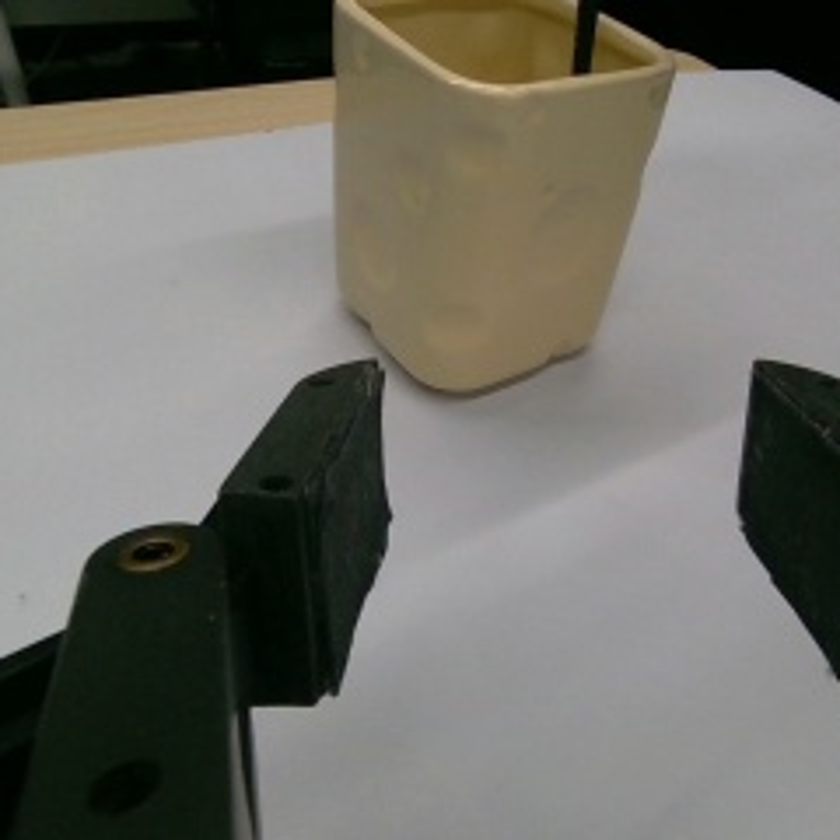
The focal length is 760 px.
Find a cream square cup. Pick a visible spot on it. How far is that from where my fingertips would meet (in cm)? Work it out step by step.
Where the fingertips would meet: pixel (582, 434), depth ≈ 11.2 cm
Cream square cup: pixel (491, 148), depth ≈ 19.7 cm
Ahead = object depth - fingertip depth = 19.7 - 11.2 = 8.5 cm
Right of the fingertips ≈ -1.6 cm
Down from the fingertips ≈ -7.2 cm
Total distance = sqrt(ahead^2 + right^2 + down^2) = sqrt(8.5^2 + (-1.6)^2 + (-7.2)^2) = 11.3 cm
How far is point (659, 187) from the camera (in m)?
0.405
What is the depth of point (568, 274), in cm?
24.7
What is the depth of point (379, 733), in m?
0.182
